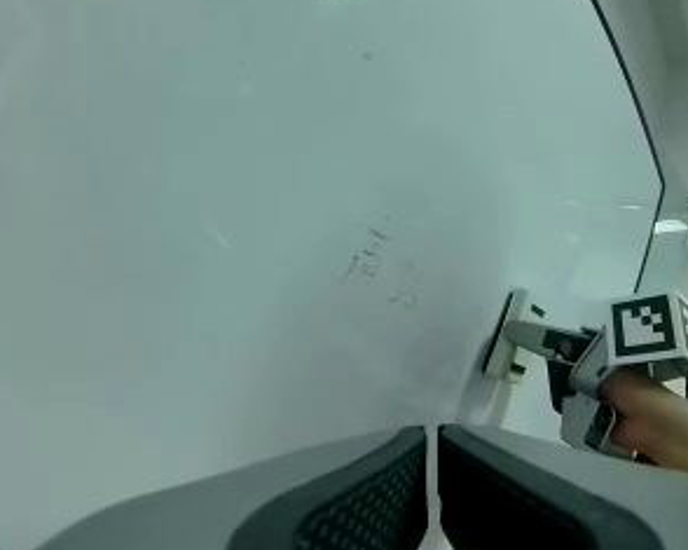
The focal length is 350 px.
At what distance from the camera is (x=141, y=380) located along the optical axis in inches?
8.83

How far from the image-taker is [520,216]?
1.227 feet

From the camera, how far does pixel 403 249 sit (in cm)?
30.4

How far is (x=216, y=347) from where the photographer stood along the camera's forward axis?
24.5cm

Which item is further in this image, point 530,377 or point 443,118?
point 530,377

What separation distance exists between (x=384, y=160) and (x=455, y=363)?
0.23 m

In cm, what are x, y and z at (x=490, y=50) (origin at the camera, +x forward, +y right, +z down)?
(30.4, 14.2, -23.4)

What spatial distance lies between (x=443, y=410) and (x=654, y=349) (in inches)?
8.97

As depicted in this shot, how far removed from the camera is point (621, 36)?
3.730 feet

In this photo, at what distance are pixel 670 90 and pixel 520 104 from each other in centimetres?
245.4

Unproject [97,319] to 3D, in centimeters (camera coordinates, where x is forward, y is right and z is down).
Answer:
(20.6, -15.2, 2.8)

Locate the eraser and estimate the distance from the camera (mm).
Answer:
(513, 338), 348 mm

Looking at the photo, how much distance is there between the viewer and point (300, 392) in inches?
11.10

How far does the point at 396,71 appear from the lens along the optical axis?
0.26 meters

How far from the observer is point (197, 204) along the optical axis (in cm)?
22.2

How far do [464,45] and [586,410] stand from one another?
366 millimetres

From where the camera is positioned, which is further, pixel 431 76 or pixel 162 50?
pixel 431 76

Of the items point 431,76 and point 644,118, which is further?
point 644,118
